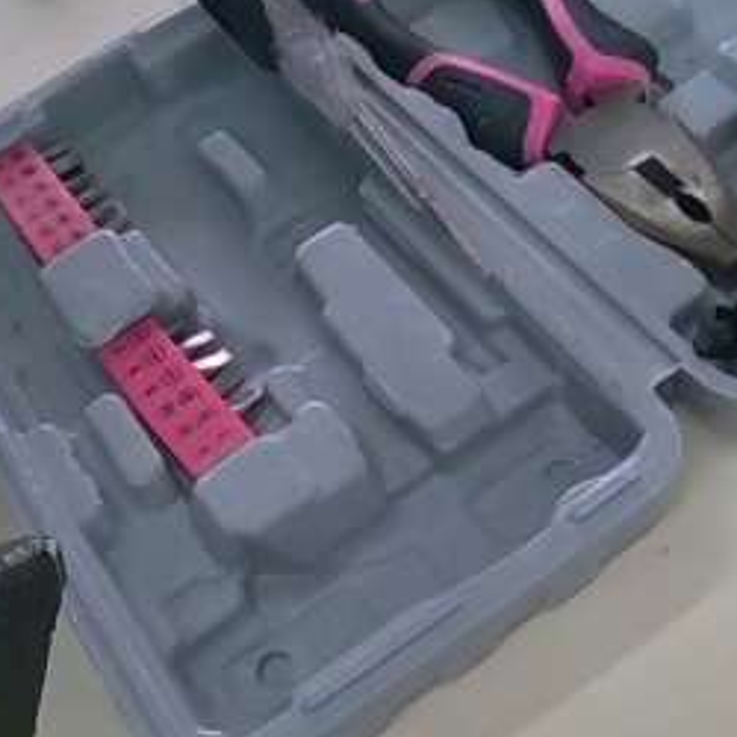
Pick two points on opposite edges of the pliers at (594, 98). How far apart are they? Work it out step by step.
Actual size: about 4.0 cm
Endpoints: (537, 164), (643, 42)
Size in pixels = sqrt((643 - 537)^2 + (164 - 42)^2) = 162 px
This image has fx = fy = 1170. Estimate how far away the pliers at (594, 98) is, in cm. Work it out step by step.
Depth = focal length * actual size / size in pixels = 1170 * 4.0 / 162 = 28.9 cm
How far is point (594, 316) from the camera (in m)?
0.24
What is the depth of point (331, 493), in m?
0.24
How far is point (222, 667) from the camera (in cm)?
23.3
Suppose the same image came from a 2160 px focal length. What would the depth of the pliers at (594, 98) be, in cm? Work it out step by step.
Depth = focal length * actual size / size in pixels = 2160 * 4.0 / 162 = 53.3 cm
